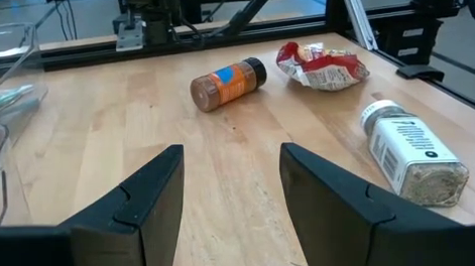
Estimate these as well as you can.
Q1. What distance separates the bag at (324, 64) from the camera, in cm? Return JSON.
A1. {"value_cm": 39.4}

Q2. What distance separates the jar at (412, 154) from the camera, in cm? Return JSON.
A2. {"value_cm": 26.7}

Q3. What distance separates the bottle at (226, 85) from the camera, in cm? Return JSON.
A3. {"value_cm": 41.9}

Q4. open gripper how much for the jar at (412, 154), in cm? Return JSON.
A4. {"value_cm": 5.6}

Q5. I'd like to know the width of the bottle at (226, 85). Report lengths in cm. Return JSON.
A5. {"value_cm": 4.4}

